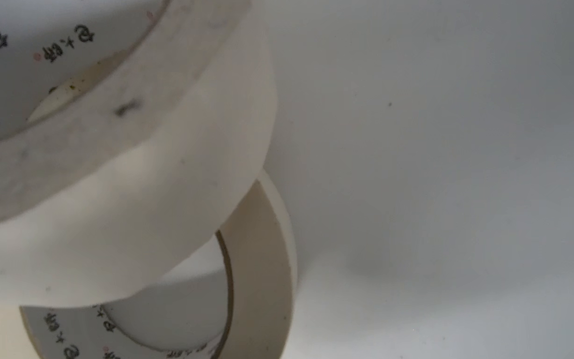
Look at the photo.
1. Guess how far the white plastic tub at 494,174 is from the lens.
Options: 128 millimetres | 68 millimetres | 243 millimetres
128 millimetres
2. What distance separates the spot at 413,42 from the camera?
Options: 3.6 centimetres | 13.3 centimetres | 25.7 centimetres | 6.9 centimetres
13.3 centimetres
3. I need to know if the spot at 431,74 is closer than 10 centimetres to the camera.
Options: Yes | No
No
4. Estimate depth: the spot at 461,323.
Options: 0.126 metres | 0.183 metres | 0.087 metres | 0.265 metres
0.126 metres
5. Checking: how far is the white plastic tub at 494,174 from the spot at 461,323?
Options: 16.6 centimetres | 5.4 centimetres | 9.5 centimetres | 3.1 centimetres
5.4 centimetres
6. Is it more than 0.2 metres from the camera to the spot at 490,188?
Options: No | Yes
No
